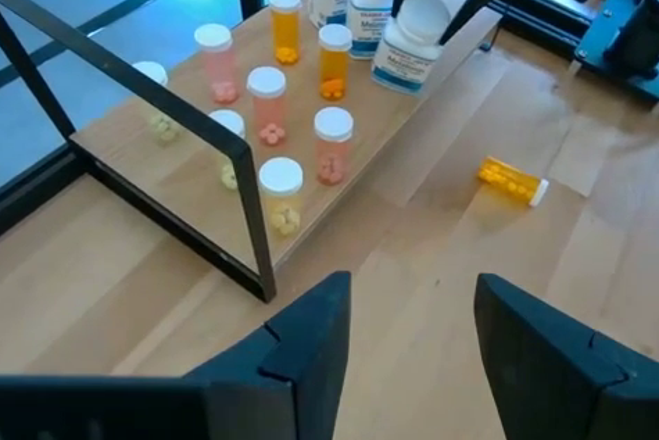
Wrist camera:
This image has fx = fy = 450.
Check the wrist cam and decide if the hand goes up or down to aim at the white bottle labelled Melatonin near [329, 9]. Reply in plain English. In the picture, up.
What's the left-right separation from the fingertips to the white cap near [279, 171]? A rough figure will do. Reply in plain English. That's 3 inches to the left.
After going 9 inches forward, am I still short of the white bottle labelled Melatonin near [329, 9]? yes
L/R offset to the white bottle labelled Melatonin near [329, 9] from the tips? A rough figure will do. Reply in plain English. I'd say 2 inches to the left.
